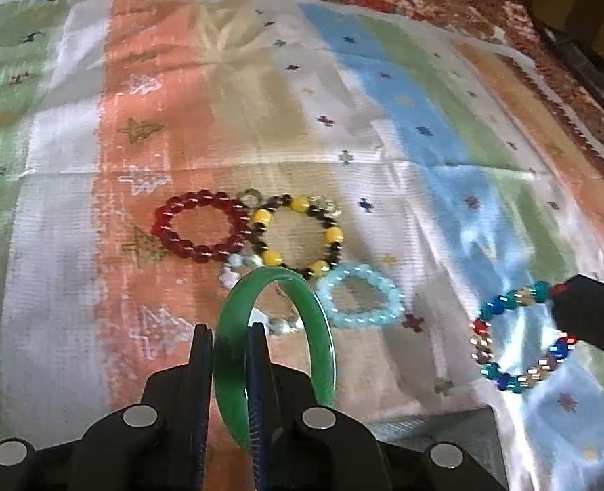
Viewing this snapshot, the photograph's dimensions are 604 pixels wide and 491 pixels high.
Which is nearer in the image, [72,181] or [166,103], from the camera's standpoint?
[72,181]

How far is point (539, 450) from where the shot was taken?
27.6 centimetres

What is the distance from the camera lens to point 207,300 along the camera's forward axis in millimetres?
281

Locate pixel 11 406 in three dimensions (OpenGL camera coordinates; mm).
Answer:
(-166, -98, -187)

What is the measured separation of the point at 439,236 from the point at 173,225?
0.809 feet

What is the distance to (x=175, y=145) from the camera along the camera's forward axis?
1.179 feet

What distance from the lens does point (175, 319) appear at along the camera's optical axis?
0.868 ft

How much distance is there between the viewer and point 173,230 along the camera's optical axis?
30.5 centimetres

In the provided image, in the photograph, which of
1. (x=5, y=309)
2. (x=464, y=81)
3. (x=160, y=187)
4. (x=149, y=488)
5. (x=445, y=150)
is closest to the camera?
(x=149, y=488)

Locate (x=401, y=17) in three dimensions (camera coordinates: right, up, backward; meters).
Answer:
(0.224, 0.463, -0.757)

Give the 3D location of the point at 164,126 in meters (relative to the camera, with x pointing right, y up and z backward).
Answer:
(-0.128, 0.114, -0.370)

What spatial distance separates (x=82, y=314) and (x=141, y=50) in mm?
349

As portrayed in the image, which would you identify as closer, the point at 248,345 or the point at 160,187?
the point at 248,345

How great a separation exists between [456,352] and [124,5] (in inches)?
23.54

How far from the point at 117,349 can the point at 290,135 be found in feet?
0.870

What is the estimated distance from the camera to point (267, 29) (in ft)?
1.788

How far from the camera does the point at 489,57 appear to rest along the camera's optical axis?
808mm

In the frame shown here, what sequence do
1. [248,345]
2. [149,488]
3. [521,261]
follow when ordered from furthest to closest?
1. [521,261]
2. [248,345]
3. [149,488]

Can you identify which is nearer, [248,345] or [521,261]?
[248,345]

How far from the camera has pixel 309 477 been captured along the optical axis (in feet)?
0.222

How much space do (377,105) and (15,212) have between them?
412 millimetres

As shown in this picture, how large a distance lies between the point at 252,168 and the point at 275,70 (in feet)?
0.606

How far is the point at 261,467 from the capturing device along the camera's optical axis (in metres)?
0.069
